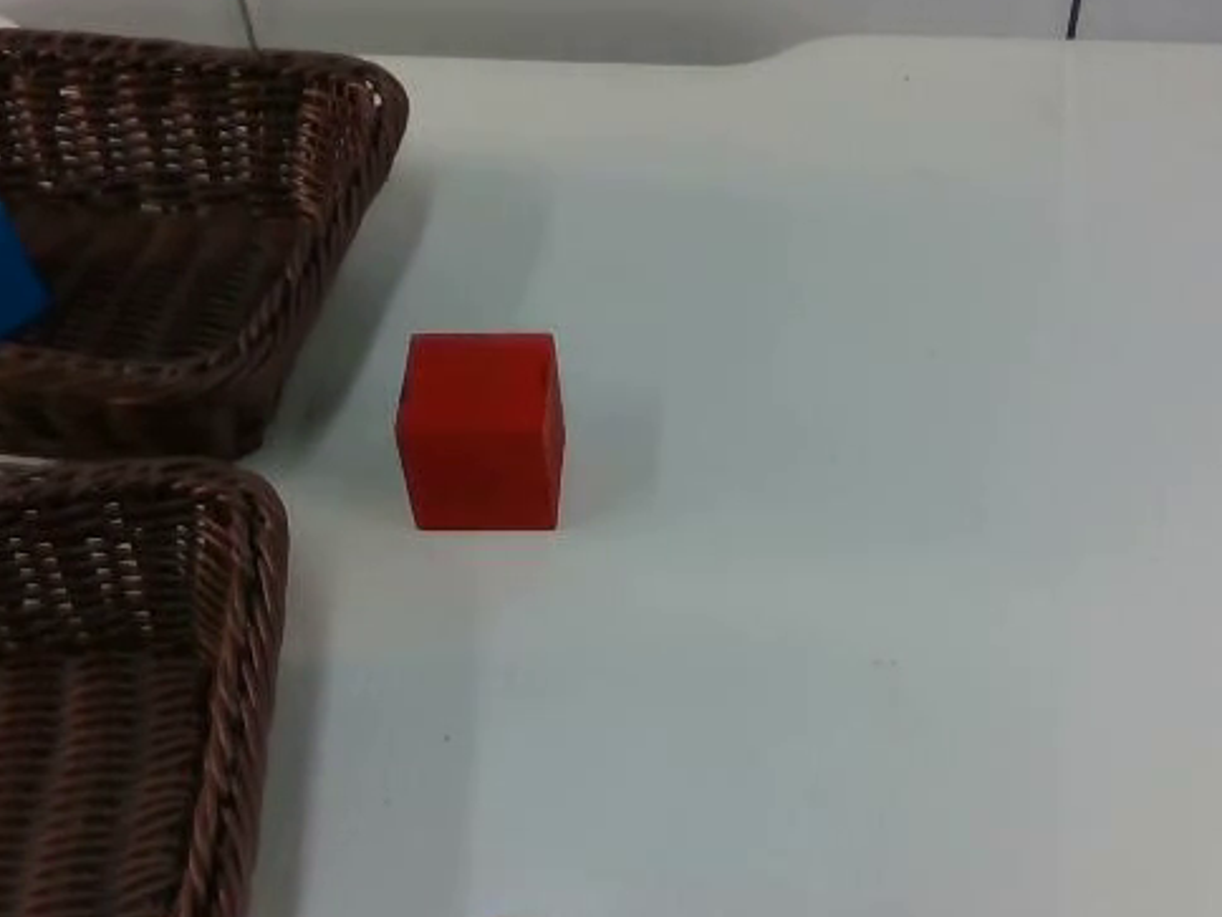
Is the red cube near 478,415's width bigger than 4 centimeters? yes
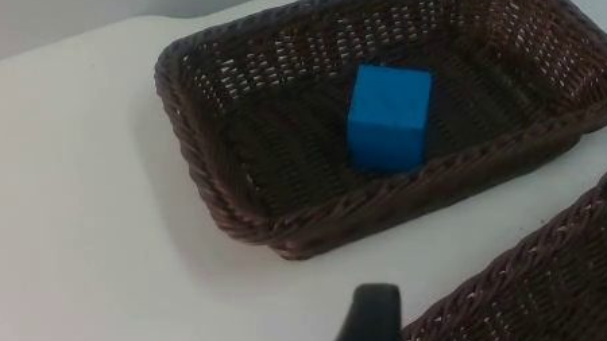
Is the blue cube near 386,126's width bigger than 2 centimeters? yes
